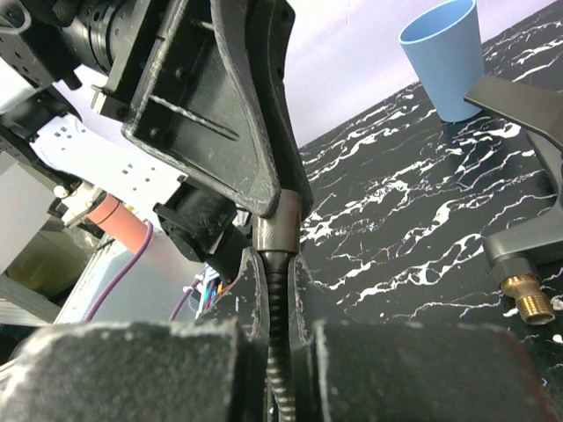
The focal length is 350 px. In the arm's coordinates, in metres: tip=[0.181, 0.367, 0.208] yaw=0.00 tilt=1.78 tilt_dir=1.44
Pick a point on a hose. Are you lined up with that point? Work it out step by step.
Hose: at (280, 352)
Where the gripper would land if lowered straight down: (280, 259)
Offset right in the image ~ -0.004 m
Offset up in the image ~ -0.039 m
Image right, in the arm's axes = (cos(yaw), sin(yaw)) = (cos(0.00), sin(0.00)) = (1.000, 0.000)
Image up, in the arm's axes = (-sin(yaw), cos(yaw)) = (0.000, 1.000)
Move = offset right * image right + offset up * image up = -0.004 * (1.000, 0.000) + (-0.039) * (0.000, 1.000) = (-0.004, -0.039) m
New position = tip + move = (0.181, 0.367) + (-0.004, -0.039) = (0.177, 0.328) m
Length of the move = sqrt((-0.004)**2 + (-0.039)**2) = 0.039 m
Lined up (within 0.02 m)? 0.039 >= 0.02, so no
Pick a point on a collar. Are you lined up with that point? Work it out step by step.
Collar: at (280, 224)
Where the gripper would land if lowered straight down: (280, 259)
Offset right in the image ~ 0.011 m
Offset up in the image ~ -0.001 m
Image right, in the arm's axes = (cos(yaw), sin(yaw)) = (cos(0.00), sin(0.00)) = (1.000, 0.000)
Image up, in the arm's axes = (-sin(yaw), cos(yaw)) = (0.000, 1.000)
Move = offset right * image right + offset up * image up = 0.011 * (1.000, 0.000) + (-0.001) * (0.000, 1.000) = (0.011, -0.001) m
New position = tip + move = (0.181, 0.367) + (0.011, -0.001) = (0.192, 0.366) m
Length of the move = sqrt(0.011**2 + (-0.001)**2) = 0.011 m
Lined up (within 0.02 m)? 0.011 < 0.02, so yes
